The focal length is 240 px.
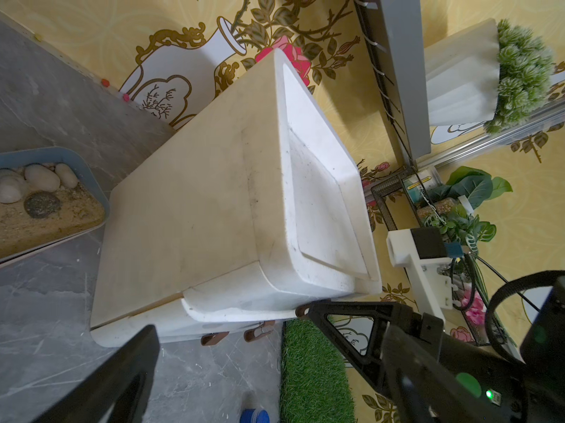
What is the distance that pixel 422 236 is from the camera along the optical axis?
26.2 centimetres

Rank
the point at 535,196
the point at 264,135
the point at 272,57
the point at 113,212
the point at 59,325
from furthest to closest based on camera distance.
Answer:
1. the point at 535,196
2. the point at 113,212
3. the point at 59,325
4. the point at 272,57
5. the point at 264,135

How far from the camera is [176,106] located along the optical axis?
453 millimetres

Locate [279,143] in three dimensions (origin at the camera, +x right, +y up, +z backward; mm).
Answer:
(-3, 46, -168)

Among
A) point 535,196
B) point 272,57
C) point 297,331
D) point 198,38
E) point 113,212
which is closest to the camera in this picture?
point 272,57

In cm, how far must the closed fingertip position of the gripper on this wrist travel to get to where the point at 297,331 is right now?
51.7

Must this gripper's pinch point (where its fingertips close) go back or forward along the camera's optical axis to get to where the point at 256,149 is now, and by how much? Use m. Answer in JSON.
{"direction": "forward", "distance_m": 0.082}

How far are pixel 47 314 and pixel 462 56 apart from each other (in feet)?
1.899

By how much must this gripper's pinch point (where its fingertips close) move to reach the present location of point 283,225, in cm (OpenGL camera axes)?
(0.6, 4.0, -5.1)

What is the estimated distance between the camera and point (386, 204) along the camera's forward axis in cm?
83.0

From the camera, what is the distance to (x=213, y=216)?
0.606 ft

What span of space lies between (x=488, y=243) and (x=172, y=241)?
2.660 ft

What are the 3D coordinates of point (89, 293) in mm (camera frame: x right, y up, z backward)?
(-216, -85, -252)

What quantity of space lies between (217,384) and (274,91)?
37.8 centimetres

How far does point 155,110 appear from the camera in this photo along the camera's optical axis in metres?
0.448

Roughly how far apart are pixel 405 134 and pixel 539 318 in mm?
334

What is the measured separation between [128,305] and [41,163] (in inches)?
6.55

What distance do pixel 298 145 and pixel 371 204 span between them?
2.167 ft

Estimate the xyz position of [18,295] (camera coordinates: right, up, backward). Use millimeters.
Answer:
(-244, -73, -204)

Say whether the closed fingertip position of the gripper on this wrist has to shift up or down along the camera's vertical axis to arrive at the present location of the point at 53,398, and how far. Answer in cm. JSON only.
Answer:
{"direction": "down", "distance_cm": 11.0}

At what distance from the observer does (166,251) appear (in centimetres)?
20.6

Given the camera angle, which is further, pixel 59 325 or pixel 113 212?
pixel 113 212

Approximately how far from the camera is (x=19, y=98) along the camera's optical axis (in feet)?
0.836

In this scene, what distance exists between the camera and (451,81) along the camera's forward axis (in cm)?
35.6

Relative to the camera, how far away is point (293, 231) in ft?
0.505

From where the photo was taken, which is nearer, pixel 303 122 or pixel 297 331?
pixel 303 122

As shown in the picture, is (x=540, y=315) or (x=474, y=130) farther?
(x=474, y=130)
